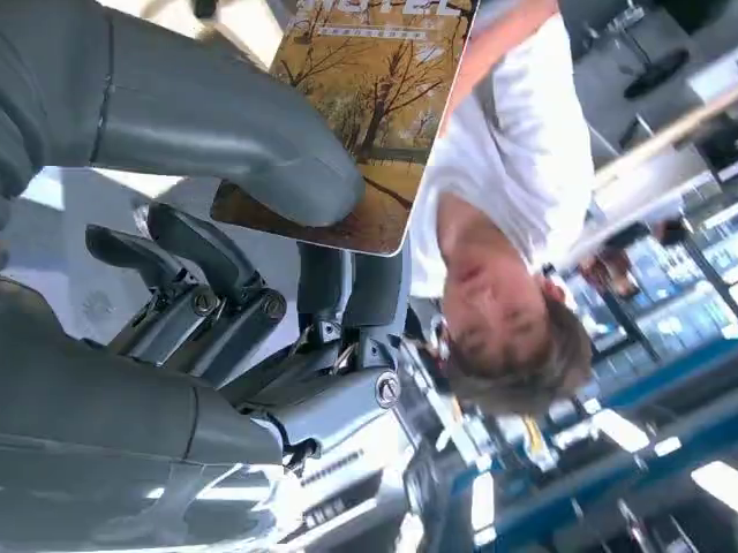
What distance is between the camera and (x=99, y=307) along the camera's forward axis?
137.0 cm

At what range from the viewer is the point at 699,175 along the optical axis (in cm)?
269.1

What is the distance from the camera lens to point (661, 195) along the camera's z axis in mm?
2735

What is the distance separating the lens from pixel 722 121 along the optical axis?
2.699 meters

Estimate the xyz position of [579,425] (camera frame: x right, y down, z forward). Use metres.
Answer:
(0.785, 0.559, 1.880)

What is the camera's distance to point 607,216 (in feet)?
9.209

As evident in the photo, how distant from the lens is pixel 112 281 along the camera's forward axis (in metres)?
1.373

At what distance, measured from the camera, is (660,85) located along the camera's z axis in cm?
259.2

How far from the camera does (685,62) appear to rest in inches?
99.65

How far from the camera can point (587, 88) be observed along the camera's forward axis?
270.8 cm
